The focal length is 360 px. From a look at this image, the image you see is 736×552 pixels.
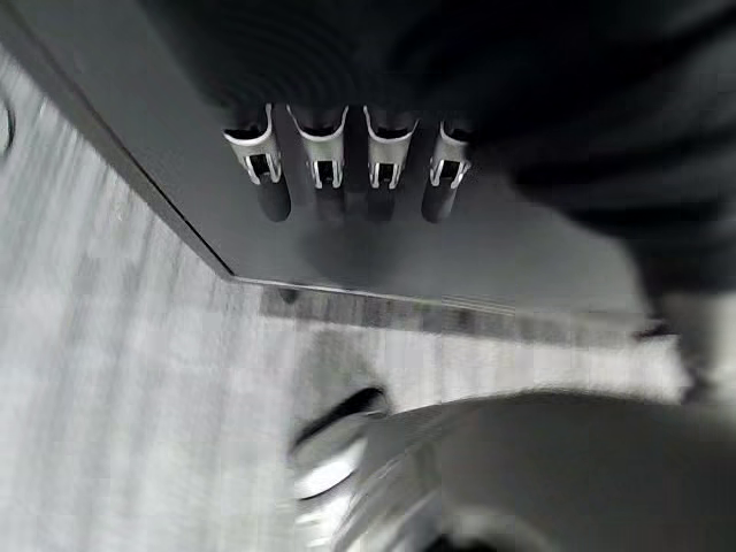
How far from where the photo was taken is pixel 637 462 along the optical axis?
97 mm

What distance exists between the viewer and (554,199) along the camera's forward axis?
0.292ft

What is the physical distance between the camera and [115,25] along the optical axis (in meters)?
0.113

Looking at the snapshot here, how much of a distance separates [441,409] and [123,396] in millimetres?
586

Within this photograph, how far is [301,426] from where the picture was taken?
0.575 m

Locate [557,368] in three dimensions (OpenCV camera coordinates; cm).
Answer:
(32.4, 13.0, 64.4)

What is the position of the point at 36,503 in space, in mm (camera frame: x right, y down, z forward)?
(-511, 312, 530)

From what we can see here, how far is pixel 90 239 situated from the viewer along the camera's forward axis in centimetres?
60.6

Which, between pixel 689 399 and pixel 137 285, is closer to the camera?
pixel 689 399

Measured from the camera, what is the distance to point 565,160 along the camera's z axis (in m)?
0.077

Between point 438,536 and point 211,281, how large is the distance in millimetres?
578

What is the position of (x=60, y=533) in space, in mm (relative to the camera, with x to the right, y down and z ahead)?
(-472, 355, 528)

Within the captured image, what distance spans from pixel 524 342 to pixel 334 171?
1.995 ft

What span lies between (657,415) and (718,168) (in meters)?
0.076

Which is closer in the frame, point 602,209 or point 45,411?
point 602,209

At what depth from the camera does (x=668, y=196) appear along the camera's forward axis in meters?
0.070

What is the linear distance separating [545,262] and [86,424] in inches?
27.02

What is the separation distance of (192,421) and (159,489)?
4.25 inches

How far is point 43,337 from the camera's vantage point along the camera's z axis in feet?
1.870

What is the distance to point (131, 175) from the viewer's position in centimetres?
19.5

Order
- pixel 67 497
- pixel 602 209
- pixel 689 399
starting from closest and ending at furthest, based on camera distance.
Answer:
1. pixel 602 209
2. pixel 689 399
3. pixel 67 497

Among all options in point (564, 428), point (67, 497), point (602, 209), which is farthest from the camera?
point (67, 497)

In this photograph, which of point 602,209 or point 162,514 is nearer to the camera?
point 602,209
